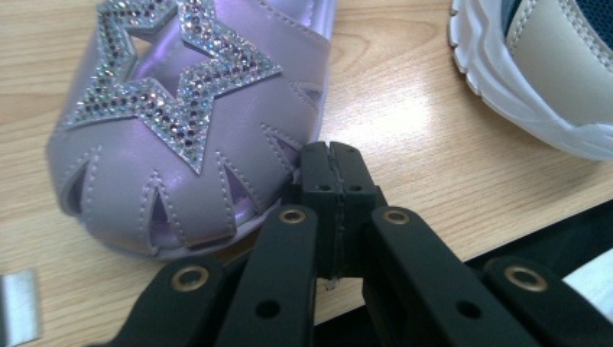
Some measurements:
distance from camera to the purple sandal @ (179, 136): 80 millimeters
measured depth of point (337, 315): 112 millimeters
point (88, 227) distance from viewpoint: 80 millimeters
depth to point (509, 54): 117 millimeters
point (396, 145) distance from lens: 126 millimeters
